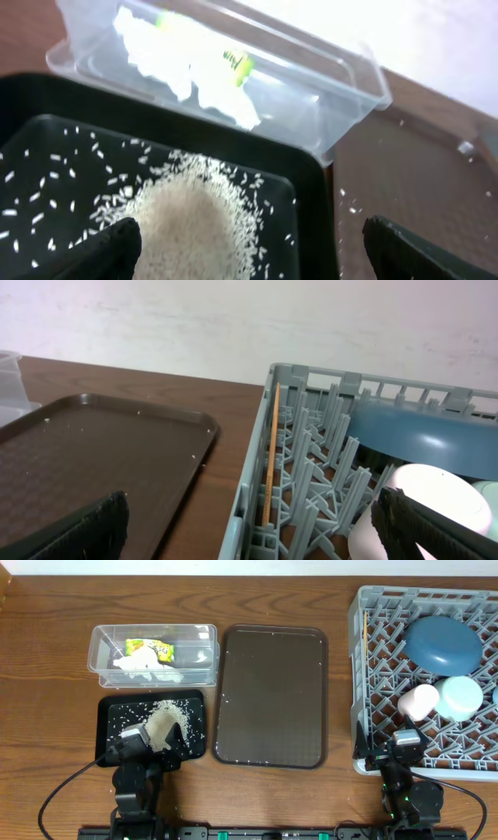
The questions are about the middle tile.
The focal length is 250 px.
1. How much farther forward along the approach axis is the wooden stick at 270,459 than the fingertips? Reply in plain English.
Around 201 millimeters forward.
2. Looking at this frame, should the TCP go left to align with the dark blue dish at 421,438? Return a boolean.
false
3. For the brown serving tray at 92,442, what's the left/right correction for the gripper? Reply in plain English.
It's 232 millimeters to the left.
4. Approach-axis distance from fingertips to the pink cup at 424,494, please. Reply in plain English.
60 millimeters forward.
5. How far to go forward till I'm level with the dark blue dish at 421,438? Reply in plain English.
155 millimeters more.
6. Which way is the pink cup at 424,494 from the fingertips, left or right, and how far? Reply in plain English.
Around 118 millimeters to the right.
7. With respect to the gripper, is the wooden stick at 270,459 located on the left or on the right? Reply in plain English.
The answer is right.
